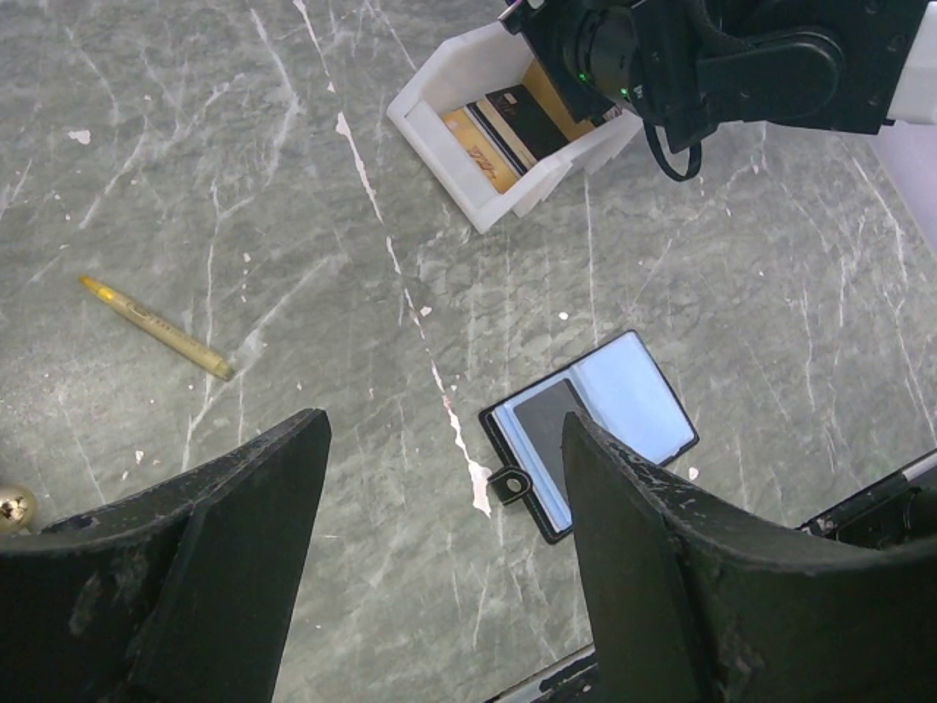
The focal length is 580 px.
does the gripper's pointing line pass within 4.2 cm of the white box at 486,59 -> no
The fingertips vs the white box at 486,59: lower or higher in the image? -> lower
